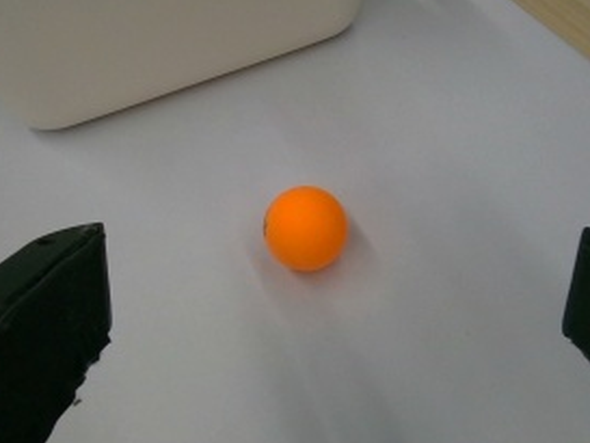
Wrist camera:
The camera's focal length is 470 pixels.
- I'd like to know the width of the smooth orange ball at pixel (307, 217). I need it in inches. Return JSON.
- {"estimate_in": 1.5}
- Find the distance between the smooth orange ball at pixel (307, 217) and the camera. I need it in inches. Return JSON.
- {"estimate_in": 8.2}
